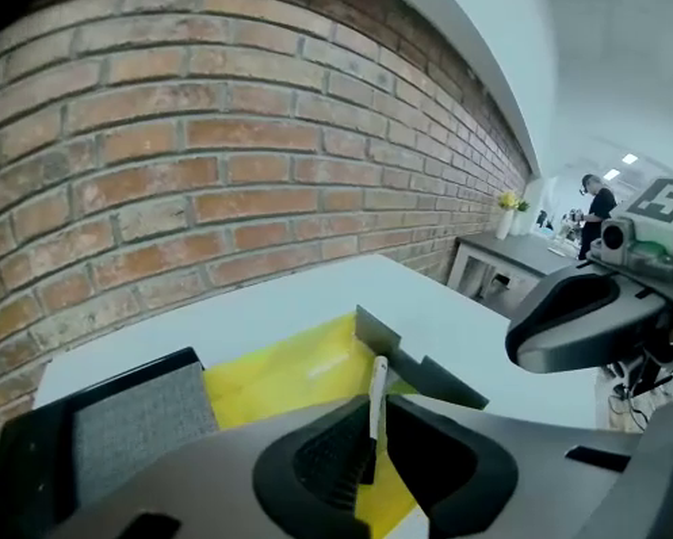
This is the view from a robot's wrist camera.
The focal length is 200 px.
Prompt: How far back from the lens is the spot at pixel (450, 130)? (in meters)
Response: 0.586

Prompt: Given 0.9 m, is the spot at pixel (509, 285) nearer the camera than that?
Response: No

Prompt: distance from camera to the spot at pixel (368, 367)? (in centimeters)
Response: 22.9

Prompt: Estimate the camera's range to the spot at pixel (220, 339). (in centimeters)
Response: 27.8

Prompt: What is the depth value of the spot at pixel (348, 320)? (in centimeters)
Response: 26.1

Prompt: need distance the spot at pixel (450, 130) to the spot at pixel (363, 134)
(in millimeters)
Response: 408

